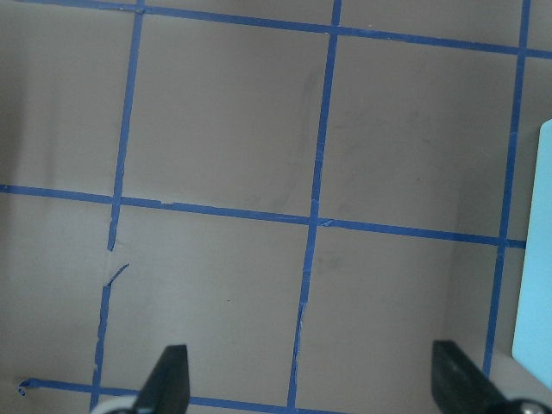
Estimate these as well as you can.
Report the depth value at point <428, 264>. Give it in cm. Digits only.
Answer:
49.7
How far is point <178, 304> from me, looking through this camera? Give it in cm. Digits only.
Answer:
49.6
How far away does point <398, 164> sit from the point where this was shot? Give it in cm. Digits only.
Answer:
49.6
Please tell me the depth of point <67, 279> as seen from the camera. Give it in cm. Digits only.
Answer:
49.6
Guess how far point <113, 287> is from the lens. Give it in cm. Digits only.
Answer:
49.6
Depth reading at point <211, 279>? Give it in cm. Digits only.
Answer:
49.6
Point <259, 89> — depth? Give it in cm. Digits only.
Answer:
49.4
